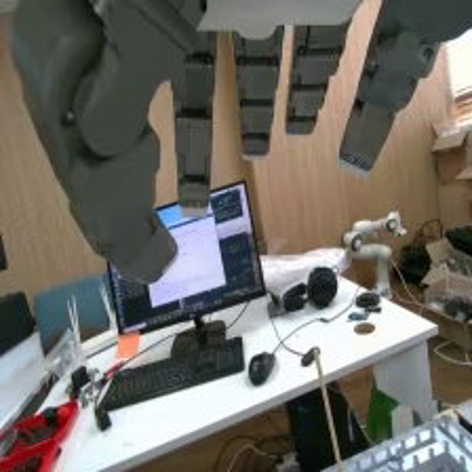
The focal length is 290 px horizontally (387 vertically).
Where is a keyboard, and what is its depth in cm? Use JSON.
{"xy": [129, 386], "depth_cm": 89.2}
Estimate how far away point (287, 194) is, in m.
2.65
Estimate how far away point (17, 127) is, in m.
2.44
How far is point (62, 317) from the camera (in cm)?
228.3
